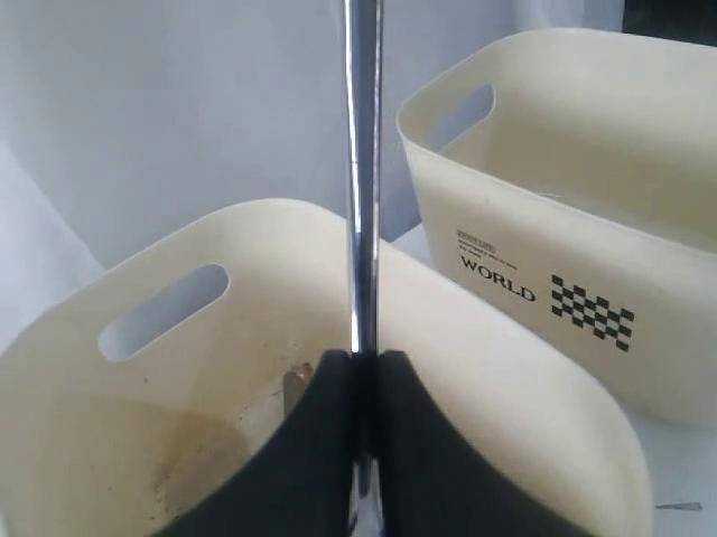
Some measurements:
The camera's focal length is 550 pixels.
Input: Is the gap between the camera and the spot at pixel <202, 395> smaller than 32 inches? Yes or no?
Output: Yes.
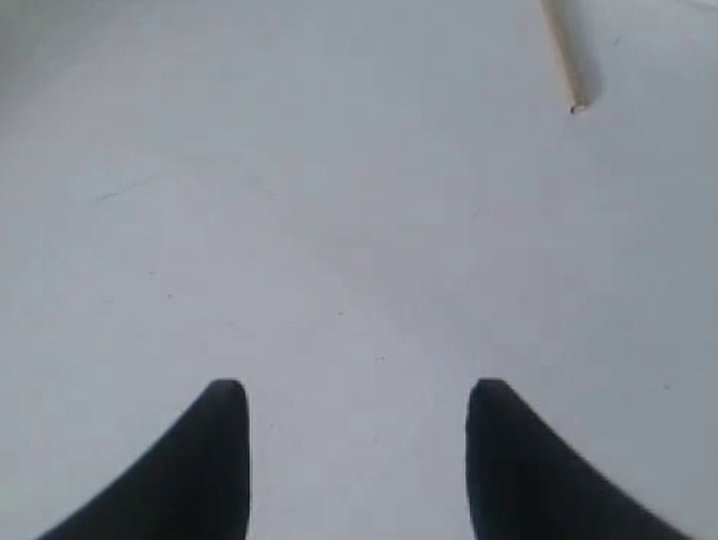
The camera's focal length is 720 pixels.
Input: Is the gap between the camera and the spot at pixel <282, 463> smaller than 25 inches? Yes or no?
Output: Yes.
